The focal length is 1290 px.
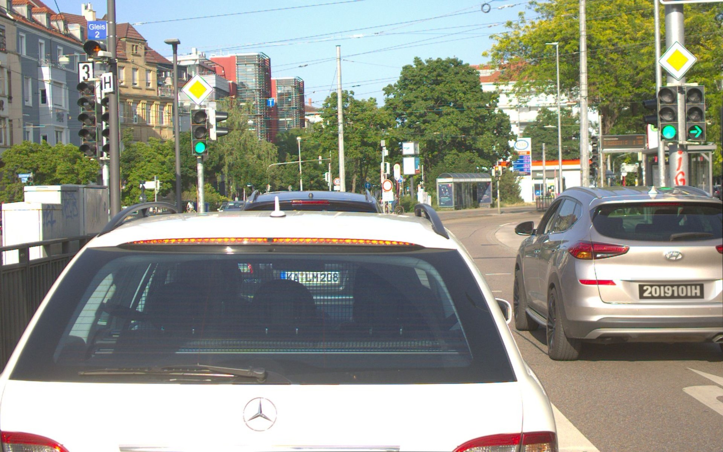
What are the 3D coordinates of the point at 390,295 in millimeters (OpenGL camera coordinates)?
(88, -204, -3586)

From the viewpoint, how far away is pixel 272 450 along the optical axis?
10.8ft

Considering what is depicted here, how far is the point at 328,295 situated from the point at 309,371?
0.79ft

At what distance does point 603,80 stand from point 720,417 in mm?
60690

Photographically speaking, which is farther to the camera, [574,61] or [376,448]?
[574,61]

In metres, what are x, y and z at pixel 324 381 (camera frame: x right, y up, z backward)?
(-0.09, -0.41, -3.33)

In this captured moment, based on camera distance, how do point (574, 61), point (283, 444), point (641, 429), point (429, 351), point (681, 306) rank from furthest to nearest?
1. point (574, 61)
2. point (681, 306)
3. point (641, 429)
4. point (429, 351)
5. point (283, 444)

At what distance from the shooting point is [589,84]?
74.5 meters

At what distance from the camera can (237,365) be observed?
3.40 metres

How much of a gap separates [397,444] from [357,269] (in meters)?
0.57

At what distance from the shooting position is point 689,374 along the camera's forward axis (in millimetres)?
11308

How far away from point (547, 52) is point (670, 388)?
59.4m

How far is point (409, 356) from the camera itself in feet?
12.0

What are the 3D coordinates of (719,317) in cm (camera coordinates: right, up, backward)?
(311, -83, -1114)

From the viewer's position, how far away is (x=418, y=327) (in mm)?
3445

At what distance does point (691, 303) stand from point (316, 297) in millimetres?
7911

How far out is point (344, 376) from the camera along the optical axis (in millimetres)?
3343

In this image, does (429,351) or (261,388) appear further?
(429,351)

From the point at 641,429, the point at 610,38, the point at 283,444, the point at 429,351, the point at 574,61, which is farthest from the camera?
the point at 574,61

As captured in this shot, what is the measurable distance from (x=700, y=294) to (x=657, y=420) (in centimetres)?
250

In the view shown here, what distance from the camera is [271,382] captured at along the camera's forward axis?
331 cm

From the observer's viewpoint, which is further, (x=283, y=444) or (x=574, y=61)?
(x=574, y=61)

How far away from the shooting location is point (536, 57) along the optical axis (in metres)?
70.0
